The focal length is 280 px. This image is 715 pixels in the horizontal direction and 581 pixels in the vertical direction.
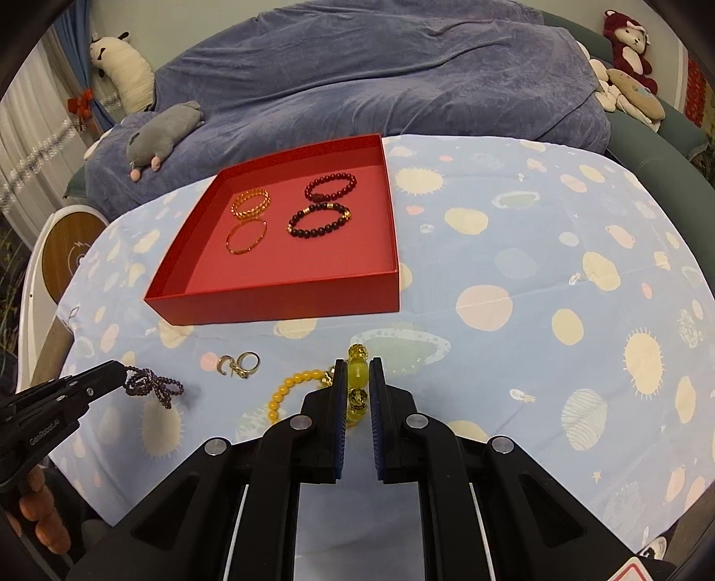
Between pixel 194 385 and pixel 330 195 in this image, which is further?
pixel 330 195

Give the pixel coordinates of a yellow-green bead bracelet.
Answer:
[357,376]

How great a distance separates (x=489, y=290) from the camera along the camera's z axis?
0.217 metres

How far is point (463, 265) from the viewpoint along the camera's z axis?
23.6 cm

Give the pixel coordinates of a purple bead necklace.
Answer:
(153,385)

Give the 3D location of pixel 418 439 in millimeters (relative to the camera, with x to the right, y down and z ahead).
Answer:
(16, 38, 69)

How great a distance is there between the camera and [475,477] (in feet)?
0.198

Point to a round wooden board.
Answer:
(73, 250)

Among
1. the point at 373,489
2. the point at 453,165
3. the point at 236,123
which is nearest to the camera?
the point at 373,489

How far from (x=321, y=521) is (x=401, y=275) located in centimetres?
20.6

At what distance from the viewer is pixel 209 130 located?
86.4cm

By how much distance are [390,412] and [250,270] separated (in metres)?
0.241

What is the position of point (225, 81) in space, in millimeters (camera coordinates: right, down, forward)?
(-654, -1066, 909)

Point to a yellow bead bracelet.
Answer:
[284, 389]

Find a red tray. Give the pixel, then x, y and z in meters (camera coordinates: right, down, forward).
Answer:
(286, 298), at (-0.055, -0.002, 0.205)

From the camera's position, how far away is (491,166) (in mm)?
325

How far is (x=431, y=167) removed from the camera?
0.336 meters

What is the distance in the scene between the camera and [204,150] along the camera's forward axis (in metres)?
0.777

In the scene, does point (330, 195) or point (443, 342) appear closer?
point (443, 342)

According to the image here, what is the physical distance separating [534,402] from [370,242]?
20.3 cm

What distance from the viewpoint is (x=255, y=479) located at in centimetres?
5.1

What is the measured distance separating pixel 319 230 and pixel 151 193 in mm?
1037
